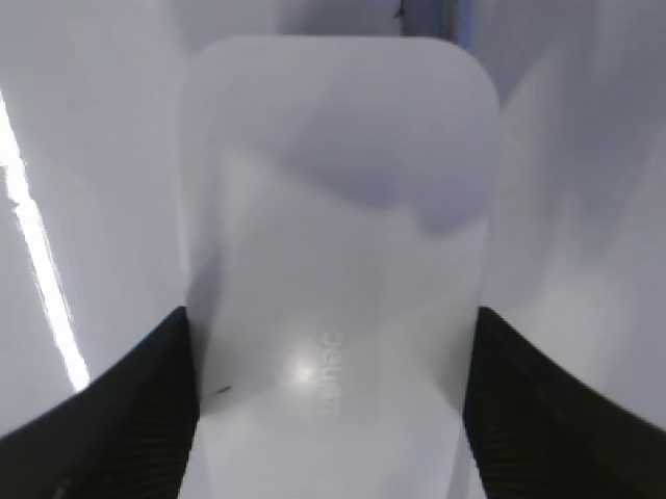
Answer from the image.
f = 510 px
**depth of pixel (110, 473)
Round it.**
7 centimetres

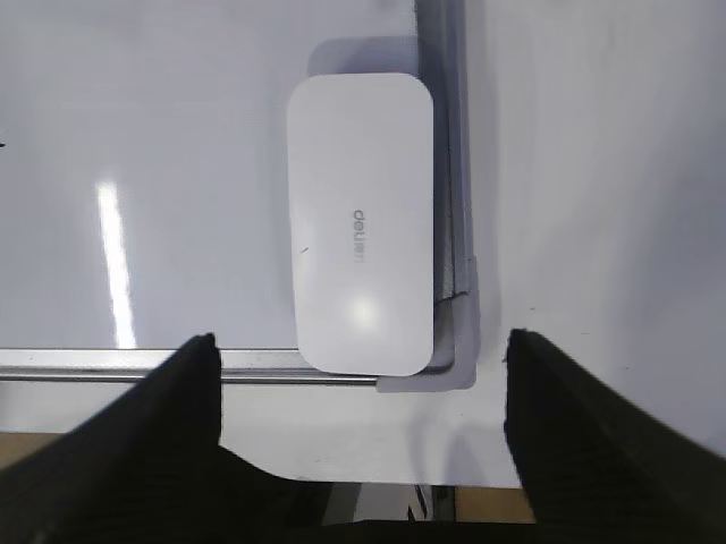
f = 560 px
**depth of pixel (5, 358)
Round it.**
32 centimetres

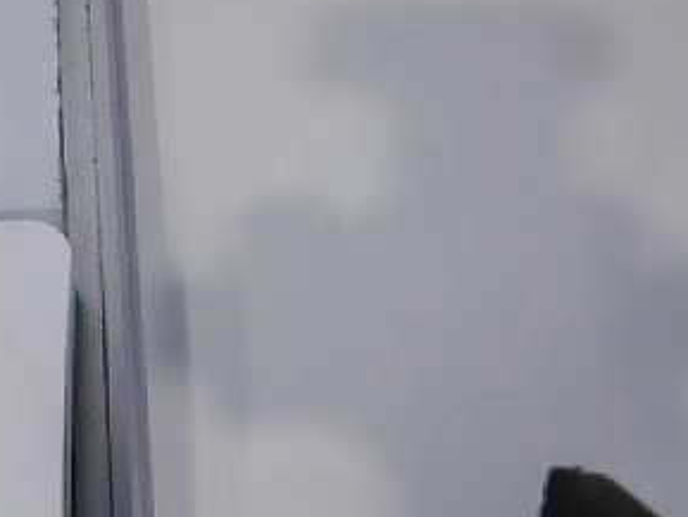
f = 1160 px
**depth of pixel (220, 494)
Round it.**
33 centimetres

